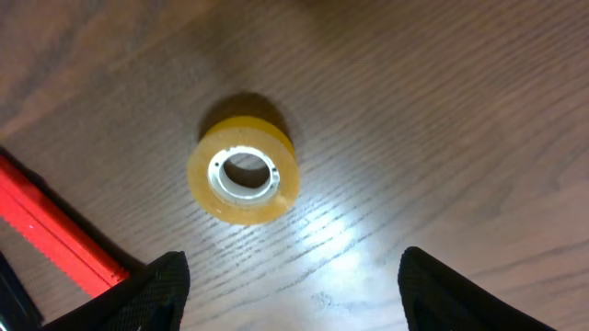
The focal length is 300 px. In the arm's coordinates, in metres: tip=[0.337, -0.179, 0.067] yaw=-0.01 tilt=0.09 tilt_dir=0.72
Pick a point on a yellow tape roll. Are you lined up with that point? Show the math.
Yellow tape roll: at (246, 206)
Going straight down, the gripper lands at: (283, 189)
Offset right in the image ≈ -0.020 m
Offset up in the image ≈ -0.010 m
Image right, in the arm's axes = (cos(yaw), sin(yaw)) = (cos(-0.01), sin(-0.01)) = (1.000, -0.010)
Image up, in the arm's axes = (-sin(yaw), cos(yaw)) = (0.010, 1.000)
Move = offset right * image right + offset up * image up = -0.020 * (1.000, -0.010) + (-0.010) * (0.010, 1.000) = (-0.020, -0.010) m
Target = tip + move = (0.337, -0.179) + (-0.020, -0.010) = (0.317, -0.189) m
Length of the move = sqrt((-0.020)^2 + (-0.010)^2) = 0.022 m
Lined up (within 0.02 m)? 0.022 >= 0.02, so no
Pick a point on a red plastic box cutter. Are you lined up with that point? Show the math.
Red plastic box cutter: at (29, 211)
Going straight down, the gripper lands at: (283, 189)
Offset right in the image ≈ -0.137 m
Offset up in the image ≈ -0.015 m
Image right, in the arm's axes = (cos(yaw), sin(yaw)) = (cos(-0.01), sin(-0.01)) = (1.000, -0.010)
Image up, in the arm's axes = (-sin(yaw), cos(yaw)) = (0.010, 1.000)
Move = offset right * image right + offset up * image up = -0.137 * (1.000, -0.010) + (-0.015) * (0.010, 1.000) = (-0.137, -0.014) m
Target = tip + move = (0.337, -0.179) + (-0.137, -0.014) = (0.200, -0.193) m
Length of the move = sqrt((-0.137)^2 + (-0.014)^2) = 0.138 m
Lined up (within 0.02 m)? 0.138 >= 0.02, so no
